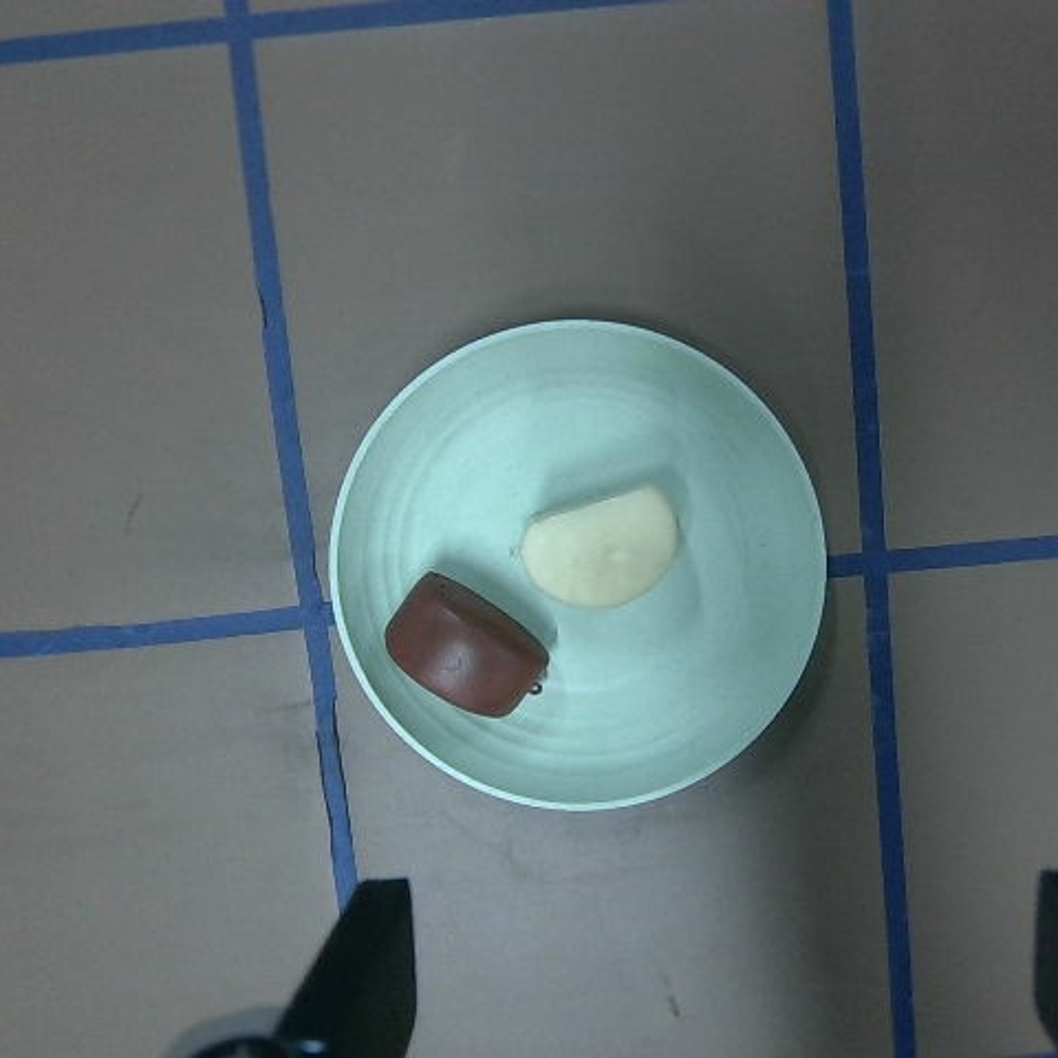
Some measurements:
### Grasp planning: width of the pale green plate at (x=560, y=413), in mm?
200 mm.

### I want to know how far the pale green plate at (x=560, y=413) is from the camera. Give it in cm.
42.5 cm.

